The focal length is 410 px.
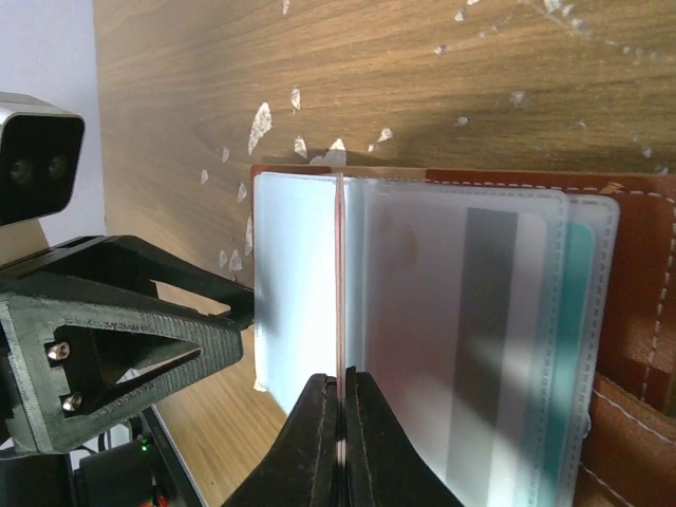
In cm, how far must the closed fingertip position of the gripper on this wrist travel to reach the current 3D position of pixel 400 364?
2.5

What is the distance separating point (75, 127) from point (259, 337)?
0.116m

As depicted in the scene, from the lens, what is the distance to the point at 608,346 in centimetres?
7.6

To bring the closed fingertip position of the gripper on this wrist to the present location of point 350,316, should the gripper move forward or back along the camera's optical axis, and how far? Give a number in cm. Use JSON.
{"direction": "forward", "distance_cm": 3.3}

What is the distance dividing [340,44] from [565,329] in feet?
0.374

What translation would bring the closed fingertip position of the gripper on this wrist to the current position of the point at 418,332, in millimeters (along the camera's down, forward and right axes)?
(-13, 12, 20)

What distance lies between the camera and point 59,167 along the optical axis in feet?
0.553

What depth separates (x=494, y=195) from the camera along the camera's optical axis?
86 mm

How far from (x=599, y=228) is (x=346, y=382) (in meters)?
0.055

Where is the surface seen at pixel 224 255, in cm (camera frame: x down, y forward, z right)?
(0.0, 23.4, -6.5)

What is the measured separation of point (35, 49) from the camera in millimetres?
477

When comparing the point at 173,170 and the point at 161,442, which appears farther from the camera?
the point at 161,442

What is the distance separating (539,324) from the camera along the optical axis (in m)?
0.080

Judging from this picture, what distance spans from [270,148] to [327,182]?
0.217 ft

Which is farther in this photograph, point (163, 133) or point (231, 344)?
point (163, 133)

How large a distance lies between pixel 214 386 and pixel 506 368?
0.223m

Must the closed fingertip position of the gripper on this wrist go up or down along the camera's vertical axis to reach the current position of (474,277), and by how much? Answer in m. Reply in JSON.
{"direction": "up", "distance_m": 0.028}

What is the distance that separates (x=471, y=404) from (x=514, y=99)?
0.071 meters

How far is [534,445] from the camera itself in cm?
8.3

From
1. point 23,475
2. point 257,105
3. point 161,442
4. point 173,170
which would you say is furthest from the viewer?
point 161,442

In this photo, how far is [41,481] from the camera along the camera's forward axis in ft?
1.038

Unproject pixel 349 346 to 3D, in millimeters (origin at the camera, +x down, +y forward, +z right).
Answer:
(29, 129, 3)

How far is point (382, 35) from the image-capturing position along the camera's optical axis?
0.406ft

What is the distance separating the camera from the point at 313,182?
133 millimetres

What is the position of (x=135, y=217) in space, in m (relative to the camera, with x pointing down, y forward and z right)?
(-0.037, 0.395, -0.196)

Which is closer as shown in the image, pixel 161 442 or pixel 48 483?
pixel 48 483

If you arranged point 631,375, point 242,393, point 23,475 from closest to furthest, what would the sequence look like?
point 631,375
point 242,393
point 23,475
